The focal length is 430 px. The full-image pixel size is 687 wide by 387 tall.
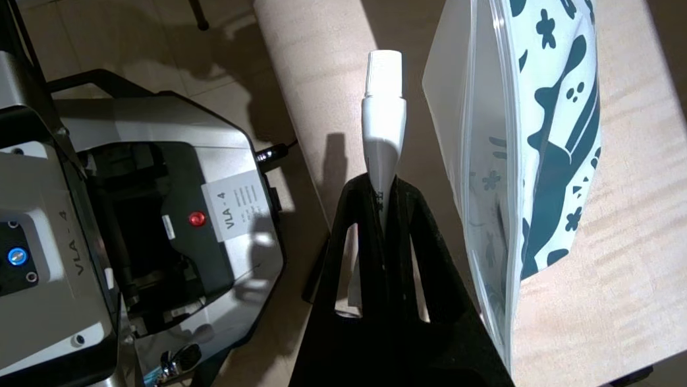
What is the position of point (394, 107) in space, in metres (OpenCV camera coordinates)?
(0.014, -0.022, 0.111)

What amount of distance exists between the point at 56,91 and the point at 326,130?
0.71 m

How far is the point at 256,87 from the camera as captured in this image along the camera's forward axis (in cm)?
99.1

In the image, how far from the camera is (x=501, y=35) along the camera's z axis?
0.12 metres

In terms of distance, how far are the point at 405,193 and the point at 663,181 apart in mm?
217

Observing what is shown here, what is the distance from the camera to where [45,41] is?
37.85 inches

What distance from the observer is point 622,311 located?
0.788 feet

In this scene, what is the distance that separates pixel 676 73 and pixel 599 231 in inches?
4.10

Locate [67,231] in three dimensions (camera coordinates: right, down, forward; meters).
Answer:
(-0.252, 0.034, 0.386)

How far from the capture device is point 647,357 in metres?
0.24

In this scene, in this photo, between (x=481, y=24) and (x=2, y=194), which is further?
(x=2, y=194)

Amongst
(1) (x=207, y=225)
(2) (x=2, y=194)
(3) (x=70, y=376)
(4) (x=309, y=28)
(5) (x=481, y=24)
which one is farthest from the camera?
(1) (x=207, y=225)

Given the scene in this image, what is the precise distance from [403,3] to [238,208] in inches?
21.60

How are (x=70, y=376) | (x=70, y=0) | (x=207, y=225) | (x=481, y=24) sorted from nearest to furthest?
(x=481, y=24)
(x=70, y=376)
(x=207, y=225)
(x=70, y=0)

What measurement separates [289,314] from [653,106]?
0.87m

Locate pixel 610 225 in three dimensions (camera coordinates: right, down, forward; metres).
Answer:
(0.154, 0.019, 0.241)

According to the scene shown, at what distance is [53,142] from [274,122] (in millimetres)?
606

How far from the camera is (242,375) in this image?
0.99 metres

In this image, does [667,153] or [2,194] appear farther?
[2,194]

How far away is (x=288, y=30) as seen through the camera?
0.24m

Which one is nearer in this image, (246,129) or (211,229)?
(211,229)

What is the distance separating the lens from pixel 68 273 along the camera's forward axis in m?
0.36

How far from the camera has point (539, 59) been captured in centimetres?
13.5
